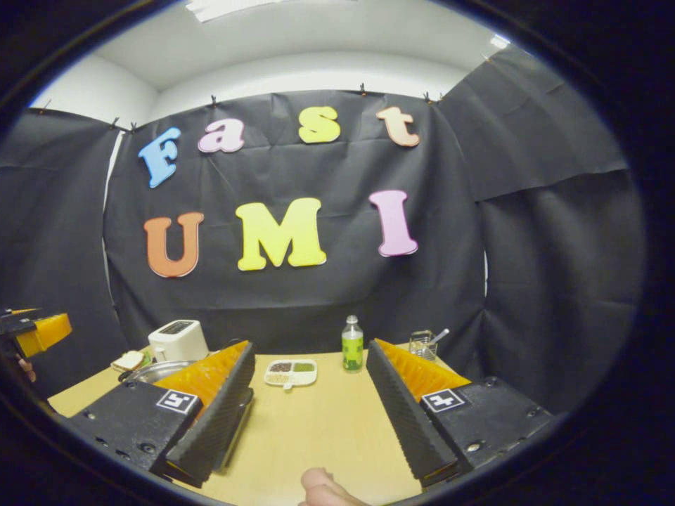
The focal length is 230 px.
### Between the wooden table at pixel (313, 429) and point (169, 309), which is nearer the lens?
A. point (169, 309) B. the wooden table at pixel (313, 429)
B. the wooden table at pixel (313, 429)

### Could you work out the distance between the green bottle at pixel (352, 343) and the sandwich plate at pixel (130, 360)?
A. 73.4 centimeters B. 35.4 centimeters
A. 73.4 centimeters

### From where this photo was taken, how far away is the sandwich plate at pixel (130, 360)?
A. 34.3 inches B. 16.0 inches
B. 16.0 inches

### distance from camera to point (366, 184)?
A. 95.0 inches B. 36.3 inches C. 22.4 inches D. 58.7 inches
B. 36.3 inches

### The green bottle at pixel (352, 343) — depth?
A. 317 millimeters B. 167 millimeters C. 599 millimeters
C. 599 millimeters

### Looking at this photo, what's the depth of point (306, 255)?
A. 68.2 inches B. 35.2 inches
B. 35.2 inches

